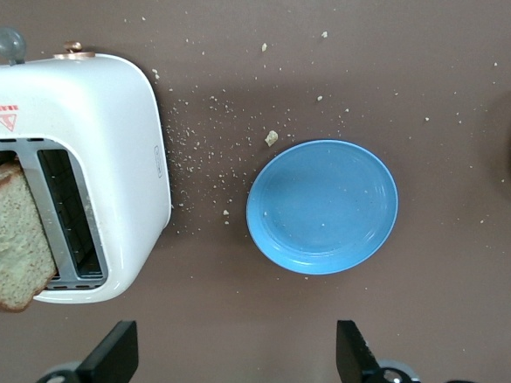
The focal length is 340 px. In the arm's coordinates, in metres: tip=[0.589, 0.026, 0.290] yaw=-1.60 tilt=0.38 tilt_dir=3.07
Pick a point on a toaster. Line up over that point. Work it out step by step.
Toaster: at (73, 114)
Spot straight below the gripper: (253, 144)
Gap right in the image ~ -0.129 m
Gap up in the image ~ 0.075 m
Image right, in the arm's axes = (cos(yaw), sin(yaw)) = (cos(-1.60), sin(-1.60)) = (-0.029, -1.000)
Image up, in the arm's axes = (-sin(yaw), cos(yaw)) = (1.000, -0.029)
Move = gap right * image right + gap up * image up = -0.129 * (-0.029, -1.000) + 0.075 * (1.000, -0.029) = (0.079, 0.127) m
New position = tip + move = (0.589, 0.026) + (0.079, 0.127) = (0.668, 0.153) m
Length of the move = sqrt(0.079**2 + 0.127**2) = 0.150 m
Lined up before the move (within 0.02 m)? 0.150 >= 0.02, so no
